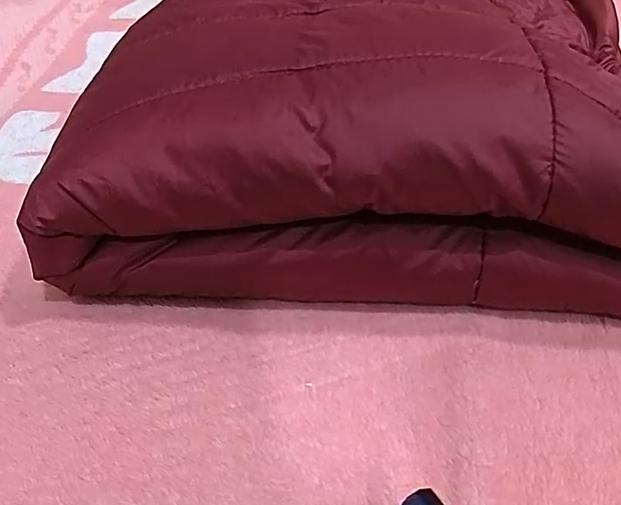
distance camera to the dark maroon quilted puffer jacket at [356, 123]: 14.4 cm
point [395, 354] camera distance: 16.1 cm
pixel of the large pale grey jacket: not in frame
point [186, 392] compared to point [38, 147], nearer: point [186, 392]
